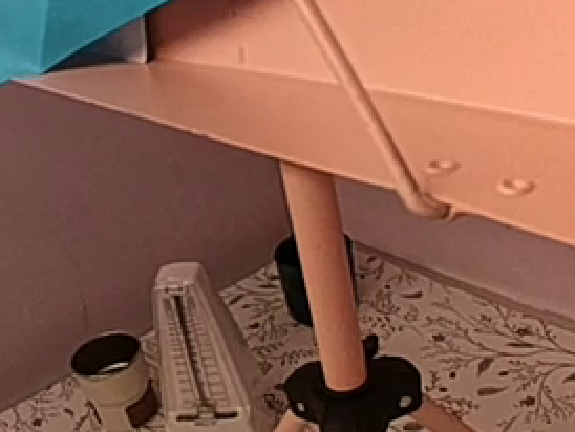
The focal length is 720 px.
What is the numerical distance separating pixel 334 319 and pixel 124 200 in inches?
25.93

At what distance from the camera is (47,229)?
0.84m

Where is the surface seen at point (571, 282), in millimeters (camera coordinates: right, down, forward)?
(309, 74, 736)

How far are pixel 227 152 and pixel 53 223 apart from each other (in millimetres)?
266

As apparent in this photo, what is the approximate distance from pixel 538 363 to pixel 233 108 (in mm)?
628

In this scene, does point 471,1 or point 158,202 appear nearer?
point 471,1

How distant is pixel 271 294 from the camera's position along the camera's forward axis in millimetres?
915

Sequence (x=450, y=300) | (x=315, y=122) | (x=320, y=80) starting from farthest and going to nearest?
1. (x=450, y=300)
2. (x=320, y=80)
3. (x=315, y=122)

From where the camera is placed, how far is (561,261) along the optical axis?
2.422 ft

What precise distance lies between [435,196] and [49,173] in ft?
2.60

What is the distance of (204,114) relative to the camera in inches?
5.89

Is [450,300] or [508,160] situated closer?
[508,160]

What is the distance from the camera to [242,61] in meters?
0.18

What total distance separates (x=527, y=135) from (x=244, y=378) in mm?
547

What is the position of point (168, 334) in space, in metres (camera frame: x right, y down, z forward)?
(-0.100, 0.101, 0.599)

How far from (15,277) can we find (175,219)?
23.1 centimetres

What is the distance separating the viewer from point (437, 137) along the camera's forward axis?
114 millimetres

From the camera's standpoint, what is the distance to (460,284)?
85.4 centimetres

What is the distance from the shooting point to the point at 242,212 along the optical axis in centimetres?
102.7

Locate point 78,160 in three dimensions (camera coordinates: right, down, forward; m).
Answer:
(-0.255, -0.067, 0.847)

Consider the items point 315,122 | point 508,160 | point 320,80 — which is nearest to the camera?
point 508,160

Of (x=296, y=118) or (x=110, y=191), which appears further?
(x=110, y=191)

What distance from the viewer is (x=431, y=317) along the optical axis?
80.3 centimetres
